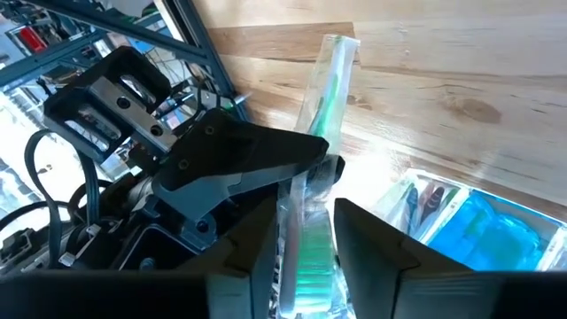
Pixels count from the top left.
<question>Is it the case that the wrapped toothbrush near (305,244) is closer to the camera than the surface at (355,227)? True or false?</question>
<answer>False</answer>
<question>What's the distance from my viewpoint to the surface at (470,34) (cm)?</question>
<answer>17.7 cm</answer>
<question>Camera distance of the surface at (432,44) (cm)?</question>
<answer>19.9 cm</answer>
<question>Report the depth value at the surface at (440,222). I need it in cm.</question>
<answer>23.5 cm</answer>
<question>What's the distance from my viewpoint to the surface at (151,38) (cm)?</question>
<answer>42.3 cm</answer>
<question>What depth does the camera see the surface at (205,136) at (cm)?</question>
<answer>15.1 cm</answer>
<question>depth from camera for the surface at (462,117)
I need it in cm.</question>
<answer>21.8 cm</answer>
